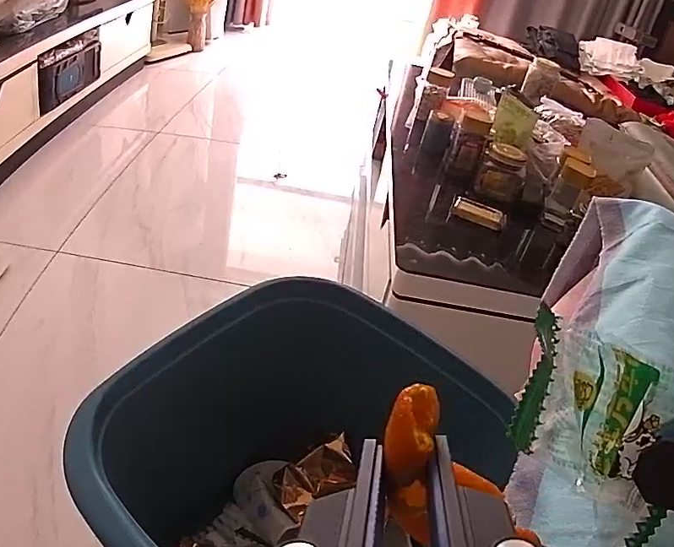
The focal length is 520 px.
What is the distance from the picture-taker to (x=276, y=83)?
8.273ft

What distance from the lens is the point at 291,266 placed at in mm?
1394

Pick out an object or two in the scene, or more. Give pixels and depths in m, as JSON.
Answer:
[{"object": "white tiled floor", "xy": [74, 249], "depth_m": 1.275}, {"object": "orange wrapper", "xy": [410, 443], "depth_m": 0.104}, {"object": "dark coffee table", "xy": [480, 233], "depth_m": 0.886}, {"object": "dark blue bin", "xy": [193, 402], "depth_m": 0.264}]

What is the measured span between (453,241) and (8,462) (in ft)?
2.96

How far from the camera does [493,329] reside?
30.55 inches

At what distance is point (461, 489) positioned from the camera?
92mm

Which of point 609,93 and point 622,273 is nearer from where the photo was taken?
point 622,273

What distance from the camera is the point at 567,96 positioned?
6.858 feet

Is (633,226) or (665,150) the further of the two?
(665,150)

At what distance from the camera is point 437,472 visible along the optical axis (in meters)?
0.10

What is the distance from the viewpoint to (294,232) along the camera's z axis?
1.52 metres

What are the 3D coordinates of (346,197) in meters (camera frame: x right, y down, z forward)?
(0.030, -0.254, 1.742)

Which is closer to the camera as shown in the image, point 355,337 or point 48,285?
point 355,337

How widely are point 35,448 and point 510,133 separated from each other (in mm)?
1144

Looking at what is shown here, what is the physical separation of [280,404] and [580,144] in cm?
92.1

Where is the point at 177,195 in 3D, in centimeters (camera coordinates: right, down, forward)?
(-49.8, -24.7, 156.0)

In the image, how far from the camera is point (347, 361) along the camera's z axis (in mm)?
293

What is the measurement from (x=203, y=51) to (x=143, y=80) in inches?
24.50
